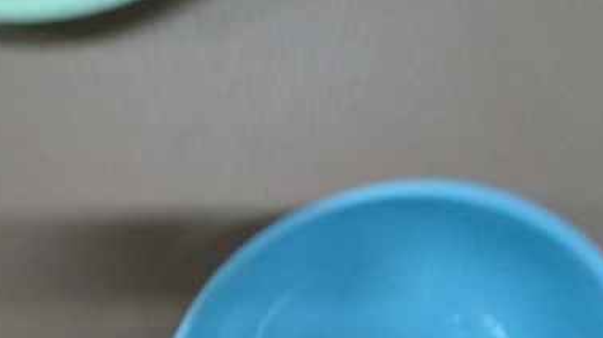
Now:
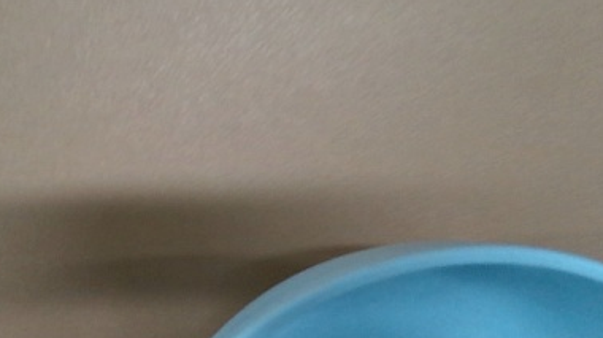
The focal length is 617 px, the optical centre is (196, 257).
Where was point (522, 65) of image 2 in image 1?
[495, 136]
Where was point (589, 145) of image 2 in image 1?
[547, 199]
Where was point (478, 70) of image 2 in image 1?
[460, 139]
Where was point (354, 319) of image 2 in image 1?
[358, 332]
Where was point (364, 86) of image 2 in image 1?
[370, 149]
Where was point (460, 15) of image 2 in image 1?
[447, 96]
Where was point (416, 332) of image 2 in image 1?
out of view
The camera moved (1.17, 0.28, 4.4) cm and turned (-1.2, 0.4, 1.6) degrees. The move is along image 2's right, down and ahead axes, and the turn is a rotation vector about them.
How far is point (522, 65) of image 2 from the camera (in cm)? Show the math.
Same point in image 1: (495, 136)
Lens distortion: small
Corrected for the turn = (495, 136) rotated by (1.2, -0.4, -1.6) degrees = (487, 115)
Parallax in y = 115 - 65 = 50 px
Pixels from centre = 115 - 257 = -142 px
Depth = (focal length · move down - pixels from centre · move ahead) / parallax = (617 · 0.28 - (-142) · 4.4) / 50 = (172.76 - (-624.8)) / 50 = 797.56 / 50 = 16.0 cm
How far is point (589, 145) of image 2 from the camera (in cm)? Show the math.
Same point in image 1: (547, 199)
Lens distortion: small
Corrected for the turn = (547, 199) rotated by (1.2, -0.4, -1.6) degrees = (540, 176)
Parallax in x = 540 - 589 = -49 px
Pixels from centre = 540 - 196 = 344 px
Depth = (focal length · move right - pixels from centre · move ahead) / parallax = (617 · 1.17 - 344 · 4.4) / (-49) = (721.89 - 1513.6) / (-49) = -791.71 / (-49) = 16.2 cm
